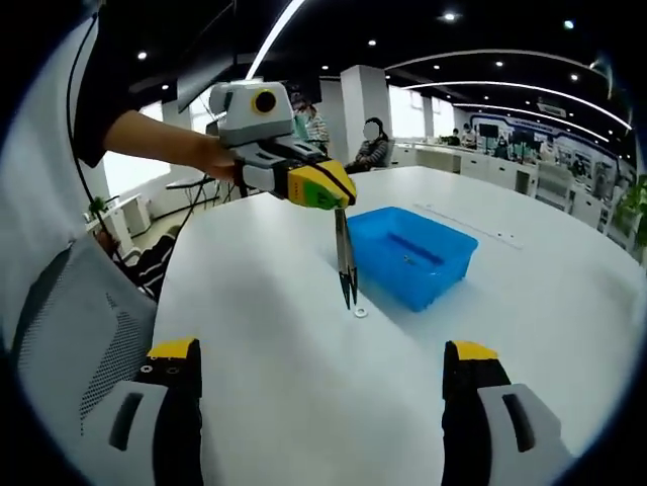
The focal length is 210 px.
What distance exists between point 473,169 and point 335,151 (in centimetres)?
333.4

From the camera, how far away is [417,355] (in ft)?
0.53

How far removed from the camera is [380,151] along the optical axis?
2090 millimetres

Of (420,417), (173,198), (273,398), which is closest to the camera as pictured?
(420,417)

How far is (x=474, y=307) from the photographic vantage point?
0.19 metres

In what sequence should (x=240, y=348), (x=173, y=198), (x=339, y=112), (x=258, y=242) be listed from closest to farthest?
1. (x=240, y=348)
2. (x=258, y=242)
3. (x=173, y=198)
4. (x=339, y=112)

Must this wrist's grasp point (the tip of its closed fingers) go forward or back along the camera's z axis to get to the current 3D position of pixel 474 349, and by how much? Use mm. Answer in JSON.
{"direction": "back", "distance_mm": 48}

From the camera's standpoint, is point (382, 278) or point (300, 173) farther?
point (382, 278)

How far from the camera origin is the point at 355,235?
271 mm

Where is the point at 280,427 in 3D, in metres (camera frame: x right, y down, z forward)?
(-0.033, 0.133, 0.113)

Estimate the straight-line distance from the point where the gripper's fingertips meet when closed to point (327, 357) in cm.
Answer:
5.9

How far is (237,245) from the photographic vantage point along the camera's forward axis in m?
0.39

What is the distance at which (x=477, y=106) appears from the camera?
432.9 centimetres

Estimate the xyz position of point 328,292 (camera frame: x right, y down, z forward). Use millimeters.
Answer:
(4, 54, 253)

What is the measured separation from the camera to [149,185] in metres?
3.12

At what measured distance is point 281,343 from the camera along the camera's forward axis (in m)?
0.19

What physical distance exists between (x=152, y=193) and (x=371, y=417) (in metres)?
4.88

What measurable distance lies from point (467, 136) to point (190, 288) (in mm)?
5744

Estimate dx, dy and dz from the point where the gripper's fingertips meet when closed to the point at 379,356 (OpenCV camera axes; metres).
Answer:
(0.044, 0.034, 0.041)

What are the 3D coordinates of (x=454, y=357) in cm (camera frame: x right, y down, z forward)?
(6.3, 5.4, 8.0)

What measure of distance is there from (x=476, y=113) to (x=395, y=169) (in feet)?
22.86

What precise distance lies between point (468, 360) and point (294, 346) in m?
0.15

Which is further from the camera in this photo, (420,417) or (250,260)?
(250,260)

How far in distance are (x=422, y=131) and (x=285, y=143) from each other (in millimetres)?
6385

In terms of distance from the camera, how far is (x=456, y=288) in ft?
0.74

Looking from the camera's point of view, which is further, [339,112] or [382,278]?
[339,112]

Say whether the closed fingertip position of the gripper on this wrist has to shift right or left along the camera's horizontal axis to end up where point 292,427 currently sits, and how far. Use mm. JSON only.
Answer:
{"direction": "left", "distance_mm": 27}
